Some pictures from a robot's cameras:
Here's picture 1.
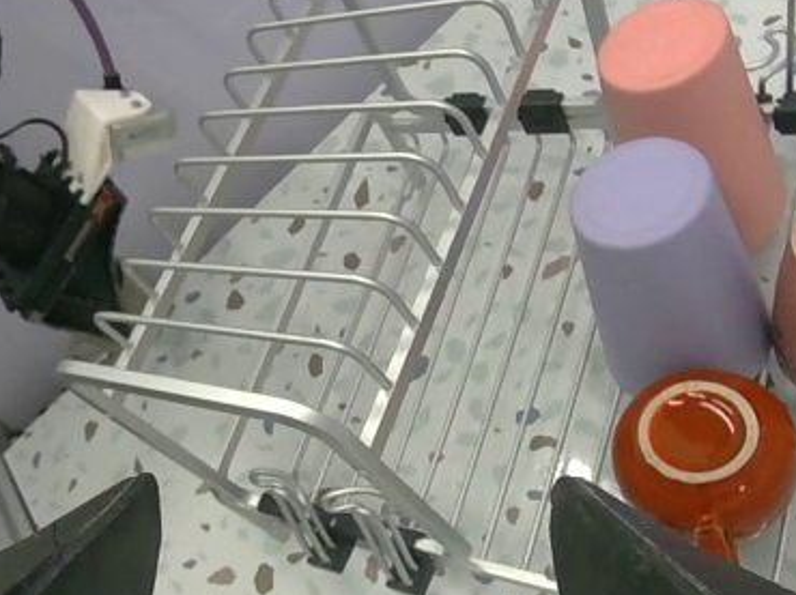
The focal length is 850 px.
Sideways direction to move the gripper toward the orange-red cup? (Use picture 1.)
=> right
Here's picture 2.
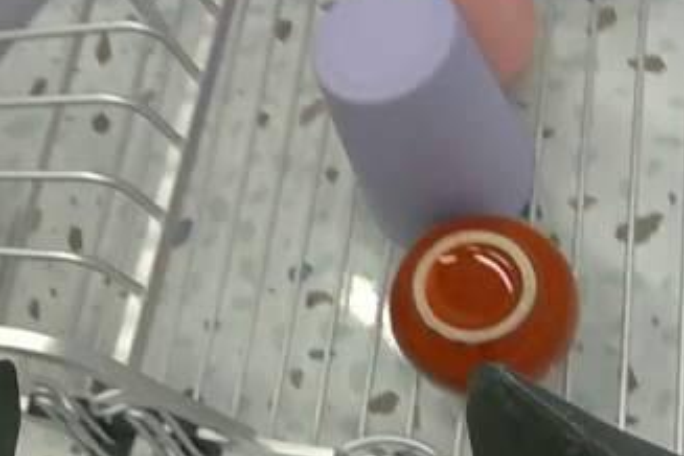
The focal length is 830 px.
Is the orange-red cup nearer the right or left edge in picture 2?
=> right
